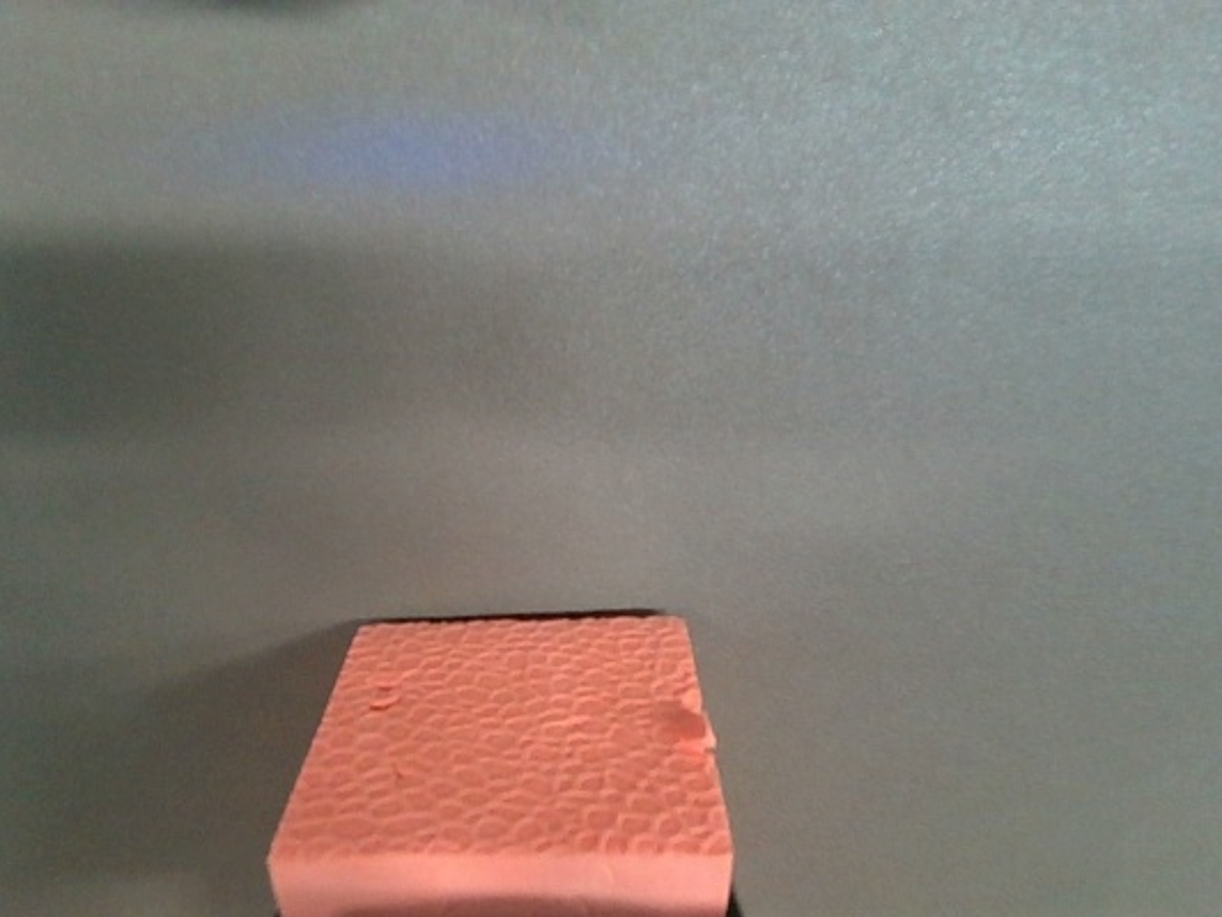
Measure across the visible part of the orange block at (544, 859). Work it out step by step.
Real size: about 5.7 cm
Opposite edges: (269, 859), (731, 859)
Apparent size = 731 - 269 = 462 px
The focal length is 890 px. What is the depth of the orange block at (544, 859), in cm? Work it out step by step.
Depth = focal length * real size / apparent size = 890 * 5.7 / 462 = 11.0 cm
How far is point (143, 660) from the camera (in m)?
0.168
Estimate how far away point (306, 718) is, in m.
0.174
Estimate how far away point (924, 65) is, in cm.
13.9
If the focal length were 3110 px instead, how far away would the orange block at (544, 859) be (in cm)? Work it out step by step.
Depth = focal length * real size / apparent size = 3110 * 5.7 / 462 = 38.4 cm
